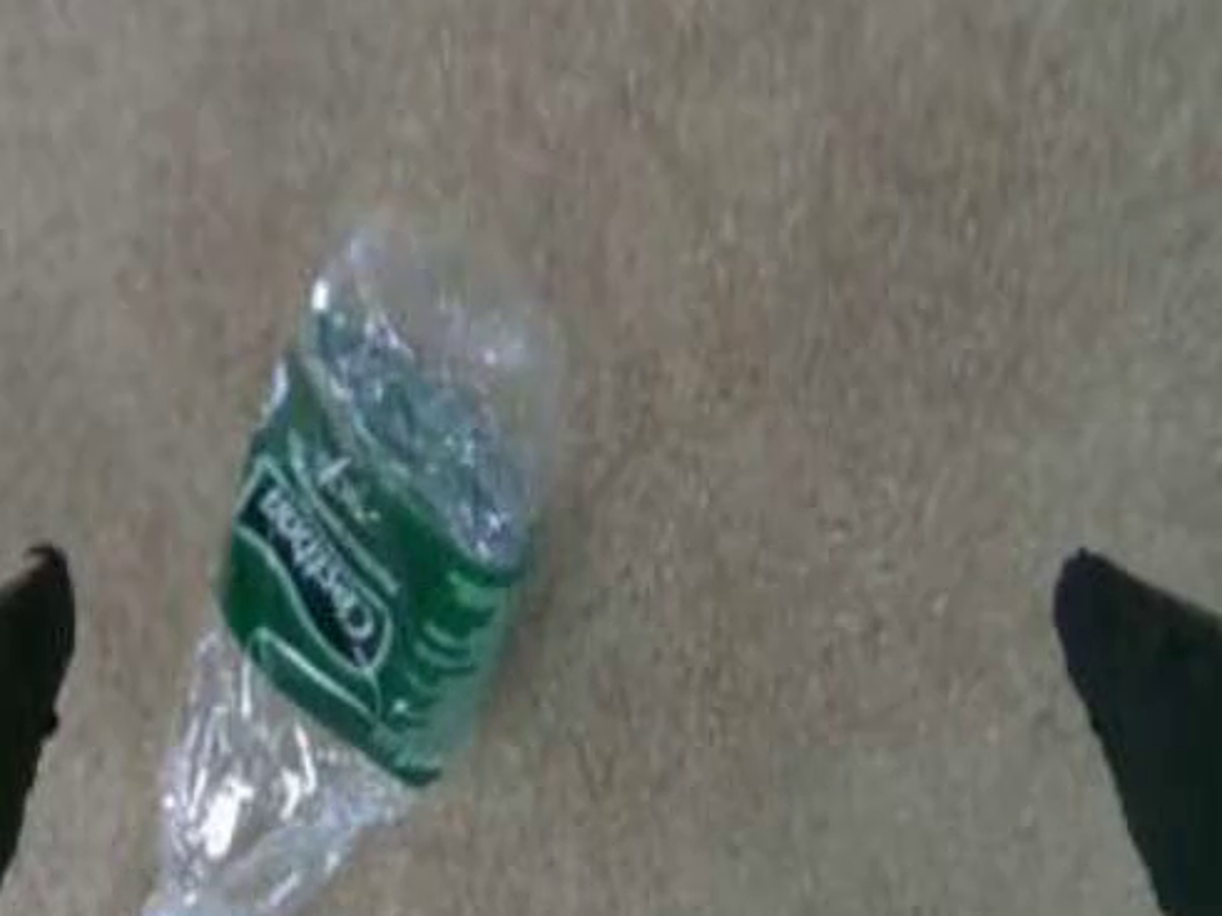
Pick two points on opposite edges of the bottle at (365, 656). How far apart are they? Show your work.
Actual size: about 6.5 cm
Endpoints: (218, 617), (485, 688)
Size in the image = sqrt((485 - 218)^2 + (688 - 617)^2) = 276 px
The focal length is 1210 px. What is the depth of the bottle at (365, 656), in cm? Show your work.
Distance = focal length * actual size / size in the image = 1210 * 6.5 / 276 = 28.5 cm
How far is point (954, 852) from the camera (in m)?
0.23
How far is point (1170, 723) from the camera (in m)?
0.10
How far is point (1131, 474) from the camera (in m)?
0.22
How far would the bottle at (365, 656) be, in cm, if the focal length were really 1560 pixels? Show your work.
Distance = focal length * actual size / size in the image = 1560 * 6.5 / 276 = 36.7 cm
